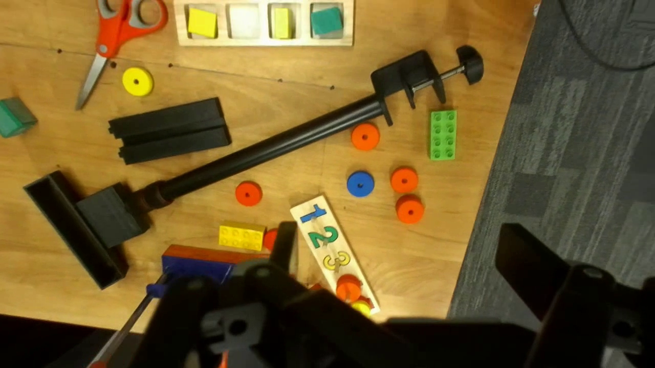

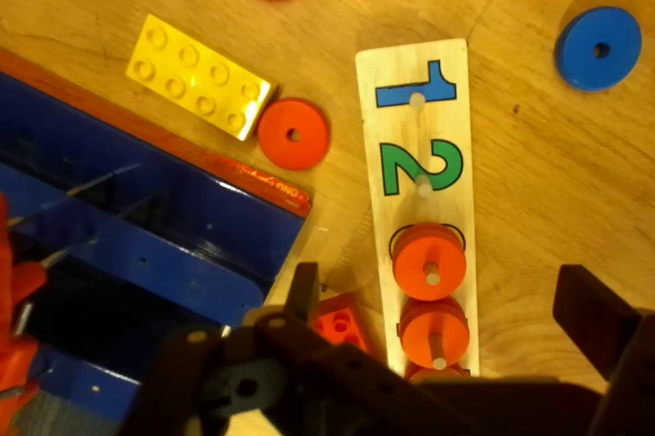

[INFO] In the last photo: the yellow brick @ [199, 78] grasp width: 0.031 metres.
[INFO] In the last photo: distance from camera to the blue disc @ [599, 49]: 0.216 metres.
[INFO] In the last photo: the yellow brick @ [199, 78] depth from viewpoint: 0.212 metres.
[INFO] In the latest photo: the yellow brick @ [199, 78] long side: 0.065 metres.
